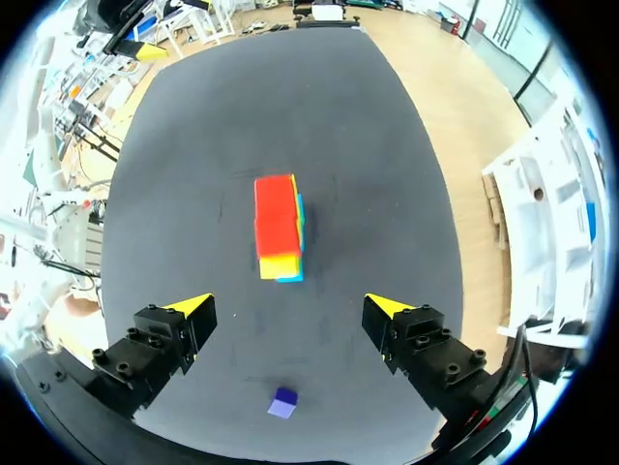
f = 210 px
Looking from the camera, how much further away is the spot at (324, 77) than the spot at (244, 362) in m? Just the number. 0.092
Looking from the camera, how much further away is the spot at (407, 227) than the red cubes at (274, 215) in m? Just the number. 0.102
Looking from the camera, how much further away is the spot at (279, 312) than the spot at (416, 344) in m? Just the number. 0.189
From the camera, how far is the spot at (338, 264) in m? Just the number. 0.252
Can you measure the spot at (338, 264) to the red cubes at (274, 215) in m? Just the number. 0.137
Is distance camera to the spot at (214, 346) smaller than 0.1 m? no
